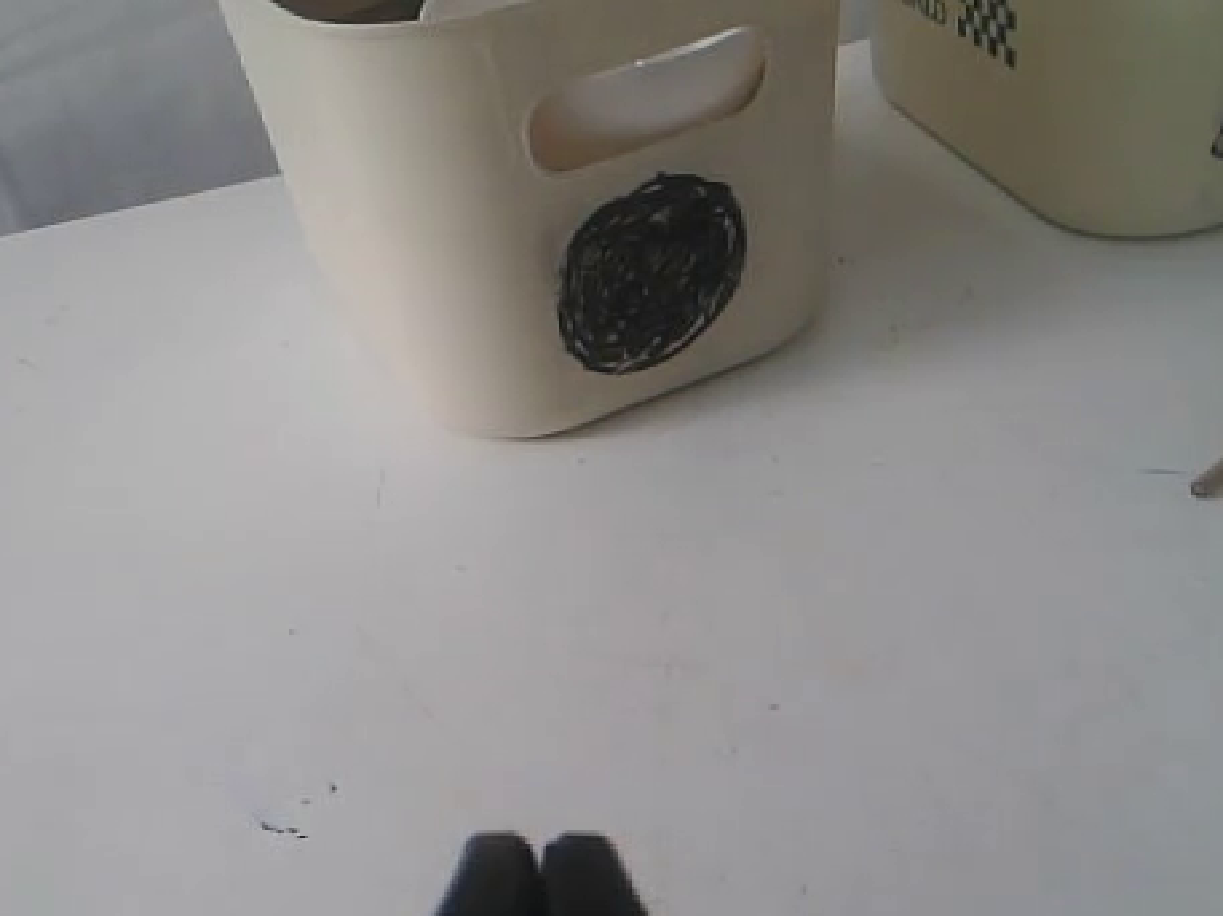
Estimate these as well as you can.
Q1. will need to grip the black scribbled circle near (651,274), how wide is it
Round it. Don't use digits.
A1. seven centimetres

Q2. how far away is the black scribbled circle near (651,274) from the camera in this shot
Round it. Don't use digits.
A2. forty-three centimetres

